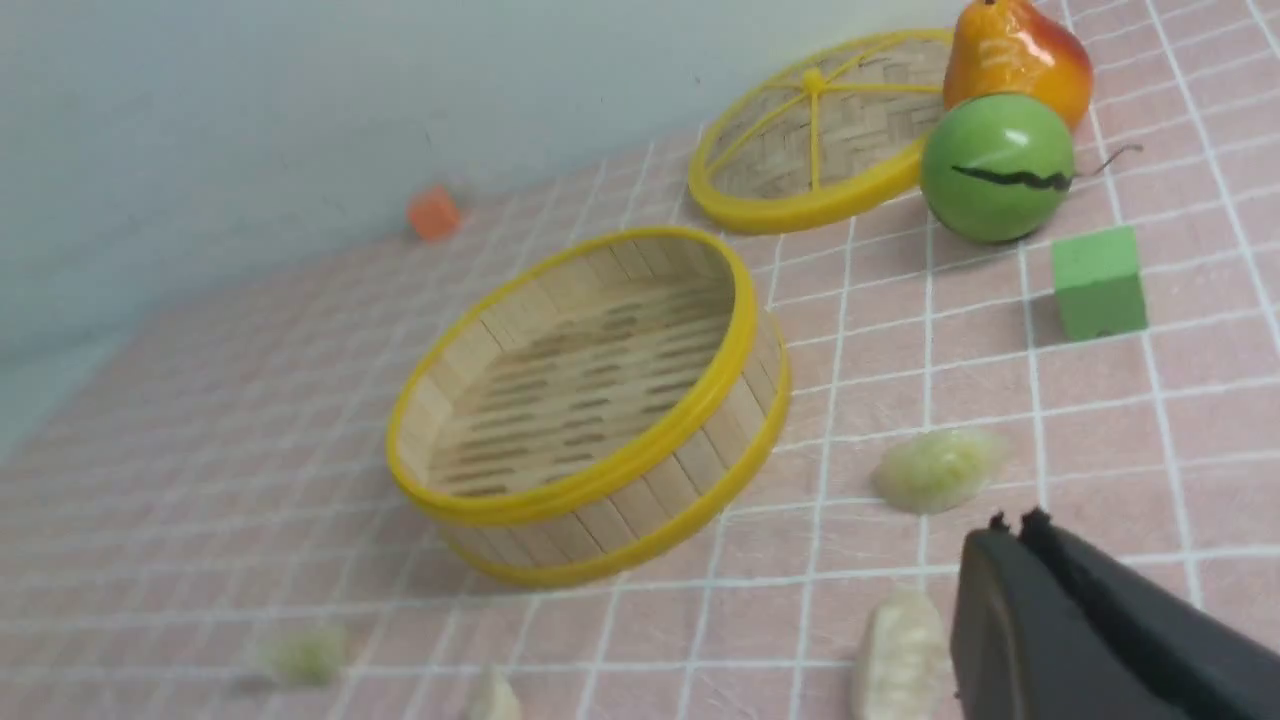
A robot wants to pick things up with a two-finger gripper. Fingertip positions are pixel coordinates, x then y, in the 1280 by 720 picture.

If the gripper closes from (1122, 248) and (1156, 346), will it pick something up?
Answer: Yes

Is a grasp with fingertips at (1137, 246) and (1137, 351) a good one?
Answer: Yes

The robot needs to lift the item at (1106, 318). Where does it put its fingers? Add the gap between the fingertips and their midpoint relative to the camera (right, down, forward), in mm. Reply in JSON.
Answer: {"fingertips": [[1037, 313], [1171, 289]], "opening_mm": 56, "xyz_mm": [205, -35, 421]}

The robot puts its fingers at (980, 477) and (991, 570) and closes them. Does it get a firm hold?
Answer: No

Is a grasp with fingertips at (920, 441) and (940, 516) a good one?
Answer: Yes

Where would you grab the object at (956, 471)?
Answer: [[908, 422], [961, 537]]

